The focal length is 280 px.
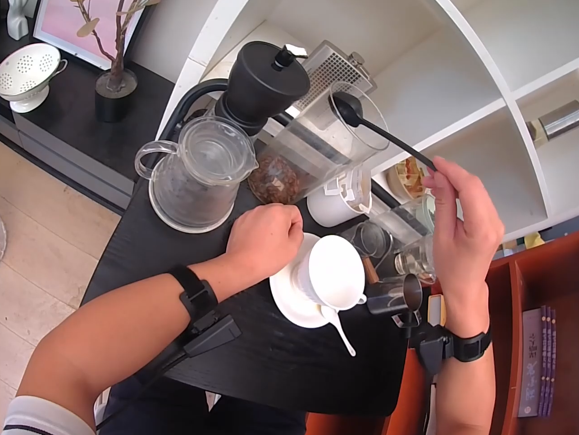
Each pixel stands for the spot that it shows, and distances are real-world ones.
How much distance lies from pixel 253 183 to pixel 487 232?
32.8 cm

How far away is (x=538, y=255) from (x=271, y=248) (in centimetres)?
71.4

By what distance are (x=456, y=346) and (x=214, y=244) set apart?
1.092ft

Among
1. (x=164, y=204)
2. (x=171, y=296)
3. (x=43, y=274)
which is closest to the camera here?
(x=171, y=296)

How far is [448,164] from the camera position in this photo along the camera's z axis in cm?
21.8

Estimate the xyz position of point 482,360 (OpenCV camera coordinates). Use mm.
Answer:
(233, 166, 238)

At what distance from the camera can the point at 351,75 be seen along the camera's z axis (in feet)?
1.41

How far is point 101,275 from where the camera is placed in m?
0.26

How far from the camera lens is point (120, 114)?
2.201 feet

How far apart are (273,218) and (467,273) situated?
232mm

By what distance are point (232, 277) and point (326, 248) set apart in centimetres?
13.1

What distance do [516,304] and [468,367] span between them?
35.1 centimetres

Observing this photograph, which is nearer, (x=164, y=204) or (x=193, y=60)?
(x=164, y=204)

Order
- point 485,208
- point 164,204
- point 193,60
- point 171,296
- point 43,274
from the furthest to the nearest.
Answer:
point 43,274 → point 193,60 → point 164,204 → point 171,296 → point 485,208

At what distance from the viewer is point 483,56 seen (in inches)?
9.91

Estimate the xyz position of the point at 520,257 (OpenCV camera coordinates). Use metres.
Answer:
(0.579, 0.086, 0.507)

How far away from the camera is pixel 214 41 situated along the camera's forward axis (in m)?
0.34

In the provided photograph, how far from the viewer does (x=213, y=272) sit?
0.28m

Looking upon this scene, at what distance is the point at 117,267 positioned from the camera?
281mm

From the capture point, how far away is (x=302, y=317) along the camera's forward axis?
14.96 inches

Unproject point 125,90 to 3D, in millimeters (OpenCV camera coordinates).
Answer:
(-438, -352, 598)

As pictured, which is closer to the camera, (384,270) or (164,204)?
(164,204)

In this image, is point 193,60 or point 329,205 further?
point 329,205
